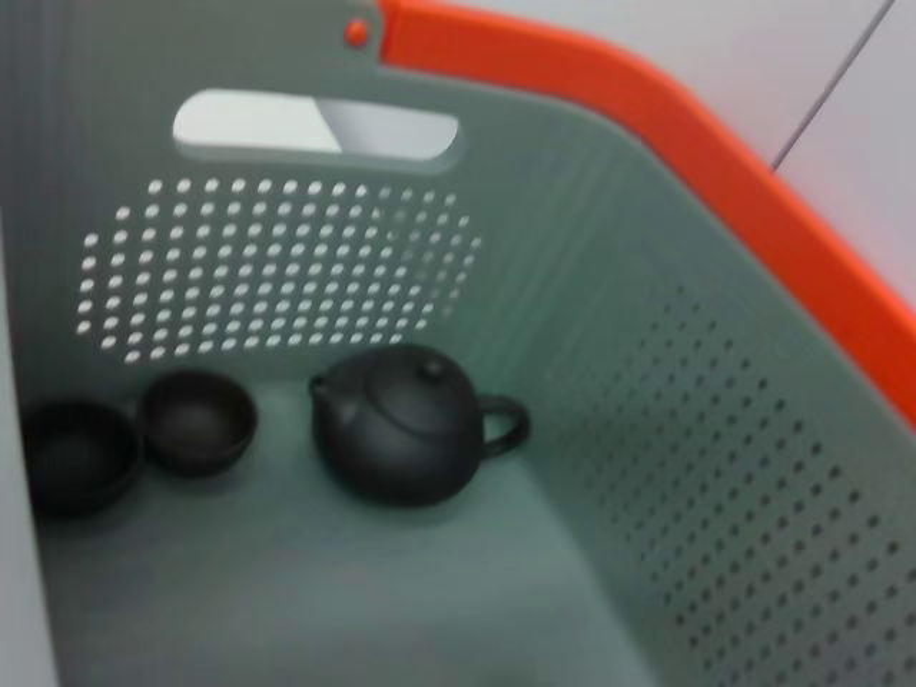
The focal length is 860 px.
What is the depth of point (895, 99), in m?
0.290
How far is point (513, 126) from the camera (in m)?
0.354
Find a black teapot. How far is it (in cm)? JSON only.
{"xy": [398, 411], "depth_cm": 36.7}
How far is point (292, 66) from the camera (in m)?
0.298
